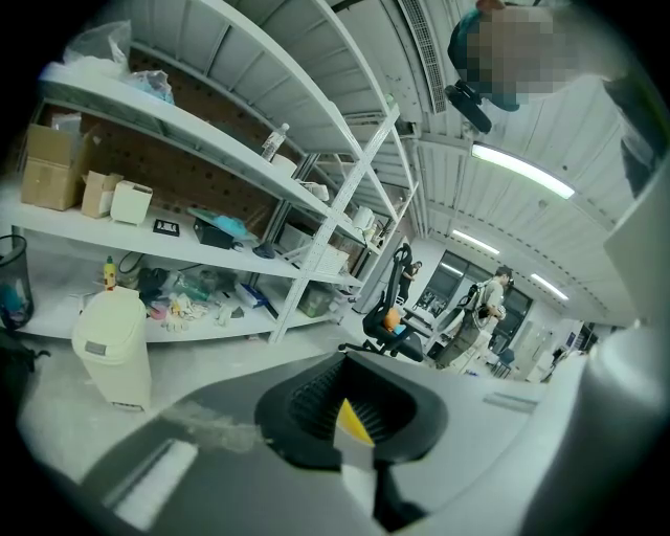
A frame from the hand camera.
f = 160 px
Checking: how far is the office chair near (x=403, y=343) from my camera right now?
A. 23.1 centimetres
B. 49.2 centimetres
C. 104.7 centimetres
C.
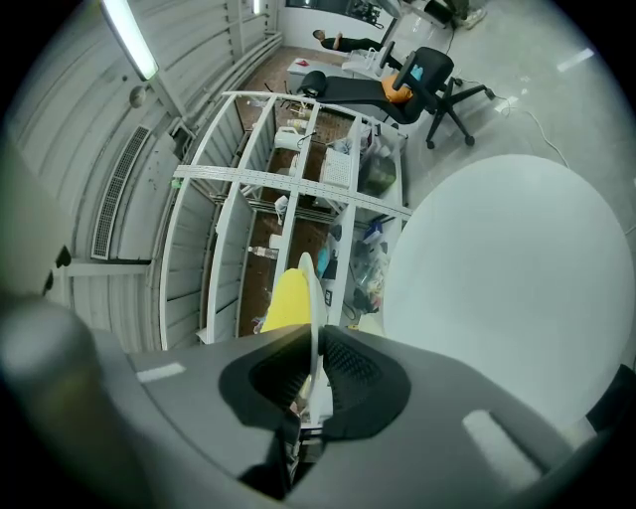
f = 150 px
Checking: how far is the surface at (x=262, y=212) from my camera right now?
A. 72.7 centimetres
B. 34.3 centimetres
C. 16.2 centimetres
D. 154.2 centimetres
D.
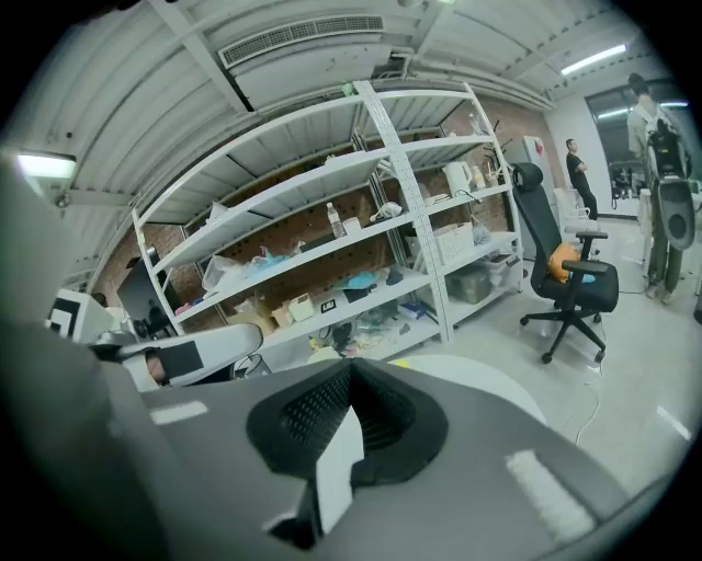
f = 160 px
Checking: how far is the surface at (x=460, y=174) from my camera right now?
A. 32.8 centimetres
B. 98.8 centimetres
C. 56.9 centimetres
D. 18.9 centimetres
B.
